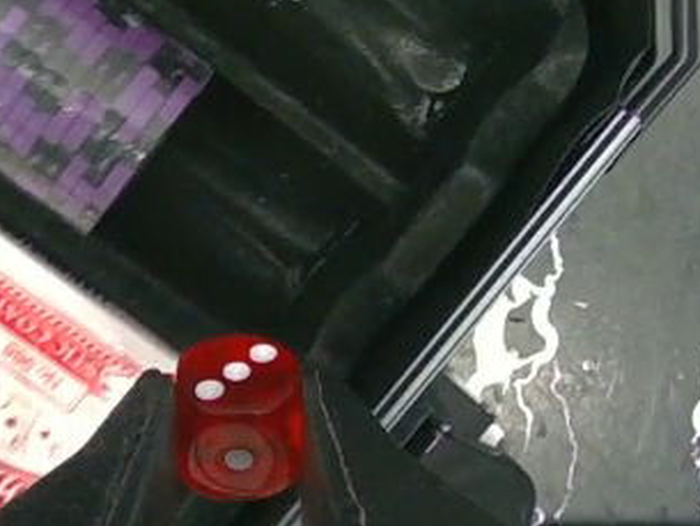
What's the z-distance of the spot at pixel (x=338, y=504) from the camera, in meters? Round it. Format: JSON
=> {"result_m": 0.10}
Need to know if the spot at pixel (x=74, y=125) is further from the camera than the spot at pixel (x=345, y=481). Format: JSON
=> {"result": true}
Straight-line distance, the spot at pixel (x=74, y=125) to the spot at pixel (x=460, y=93), in meters? Round it. Format: JSON
=> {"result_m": 0.08}
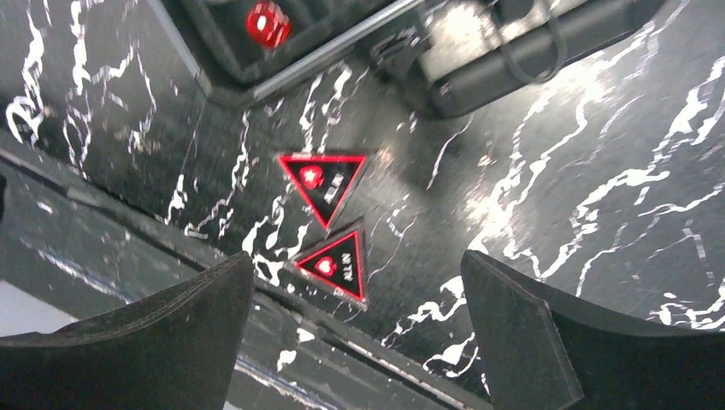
What's the z-distance of the spot at pixel (x=308, y=254) from the camera, in meters? Round it. Format: JSON
=> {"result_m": 0.28}
Need to know if the spot at pixel (x=427, y=183) is further from the camera than the spot at pixel (x=113, y=183). Format: JSON
=> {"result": false}
Straight-line distance, the spot at pixel (x=427, y=183) to the spot at pixel (x=308, y=254), in meters? Round it. Format: JSON
=> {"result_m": 0.10}
